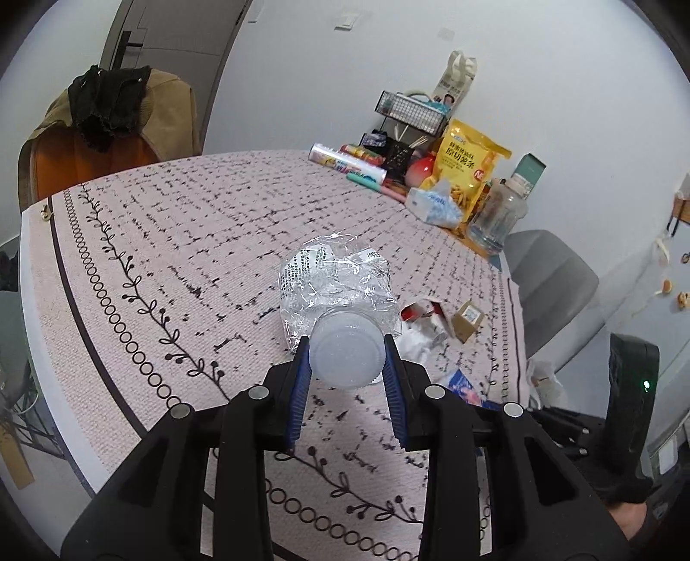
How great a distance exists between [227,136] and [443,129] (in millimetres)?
1323

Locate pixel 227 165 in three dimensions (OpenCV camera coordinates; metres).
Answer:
(-0.221, -0.210, 0.436)

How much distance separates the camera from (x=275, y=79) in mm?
1124

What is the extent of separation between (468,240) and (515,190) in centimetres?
19.2

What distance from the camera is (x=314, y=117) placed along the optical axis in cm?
112.7

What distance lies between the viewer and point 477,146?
64.5 centimetres

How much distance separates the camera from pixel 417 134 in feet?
2.735

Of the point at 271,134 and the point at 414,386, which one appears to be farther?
the point at 271,134

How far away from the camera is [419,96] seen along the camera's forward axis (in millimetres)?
822

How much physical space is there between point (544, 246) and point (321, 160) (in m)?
0.859

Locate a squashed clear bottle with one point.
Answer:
(334,285)

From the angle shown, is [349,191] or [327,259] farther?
[349,191]

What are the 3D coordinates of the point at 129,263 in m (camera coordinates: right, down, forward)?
(-0.204, -0.012, 0.190)

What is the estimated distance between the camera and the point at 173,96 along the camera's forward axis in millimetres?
465

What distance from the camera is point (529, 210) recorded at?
85.0cm

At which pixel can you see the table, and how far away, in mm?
(130, 225), 225 mm

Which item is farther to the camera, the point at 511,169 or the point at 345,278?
the point at 511,169

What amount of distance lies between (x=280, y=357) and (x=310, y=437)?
66 mm

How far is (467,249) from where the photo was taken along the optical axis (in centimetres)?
57.9
